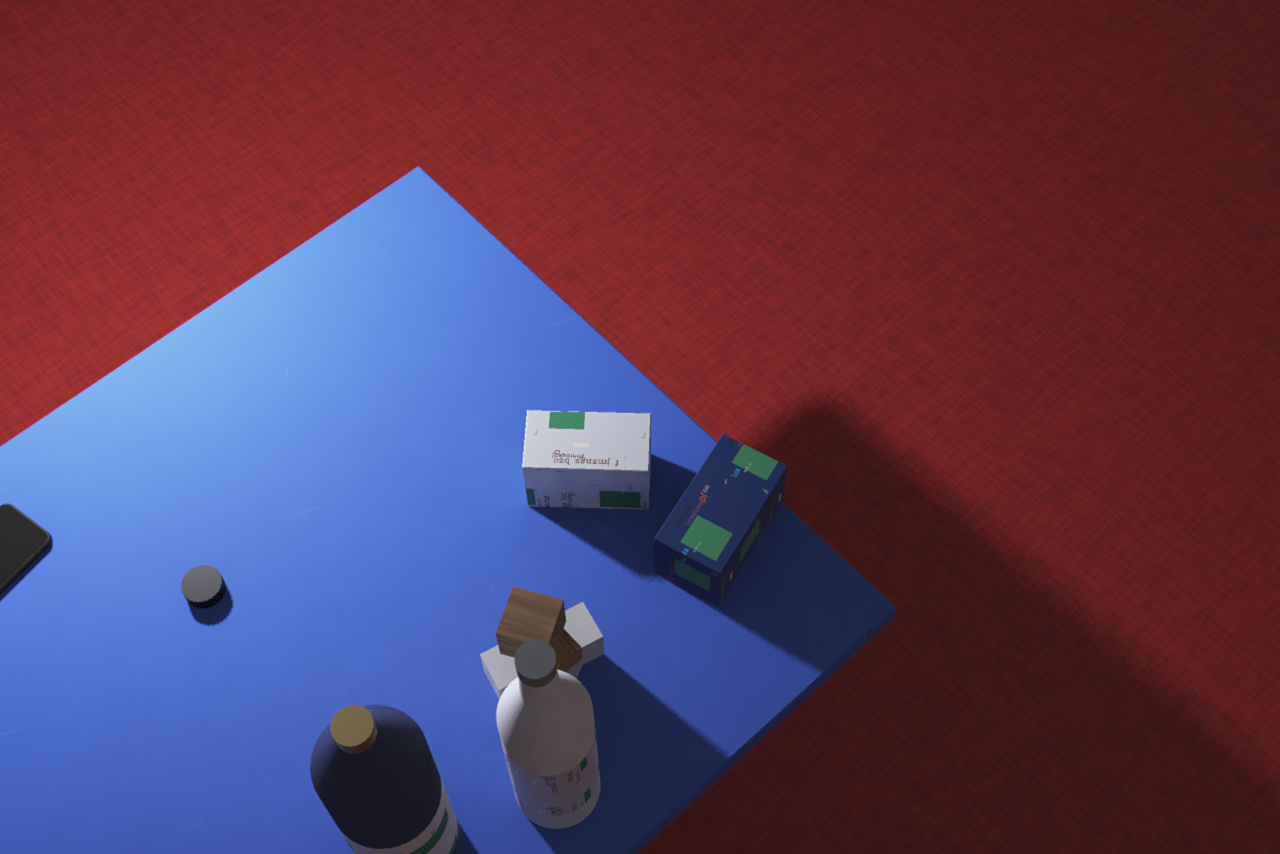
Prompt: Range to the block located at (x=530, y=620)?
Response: About 1.3 metres

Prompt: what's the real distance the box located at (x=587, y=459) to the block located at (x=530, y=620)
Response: About 0.2 metres

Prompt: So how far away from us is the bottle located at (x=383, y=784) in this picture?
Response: About 1.1 metres

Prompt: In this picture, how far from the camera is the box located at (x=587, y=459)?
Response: About 1.4 metres

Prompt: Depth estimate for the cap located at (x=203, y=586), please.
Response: About 1.5 metres

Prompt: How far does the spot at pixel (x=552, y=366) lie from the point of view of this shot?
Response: About 1.6 metres

